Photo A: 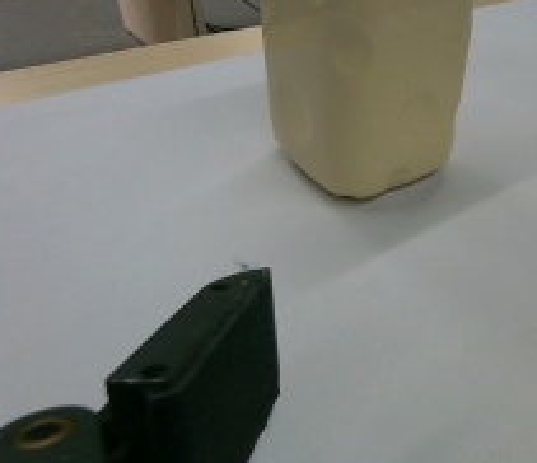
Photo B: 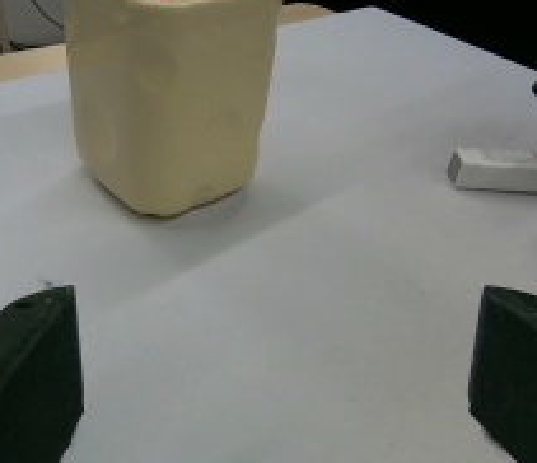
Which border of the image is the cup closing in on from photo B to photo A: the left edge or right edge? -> Right edge
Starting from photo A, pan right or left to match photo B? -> Right
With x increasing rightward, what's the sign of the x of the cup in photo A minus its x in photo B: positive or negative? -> Positive
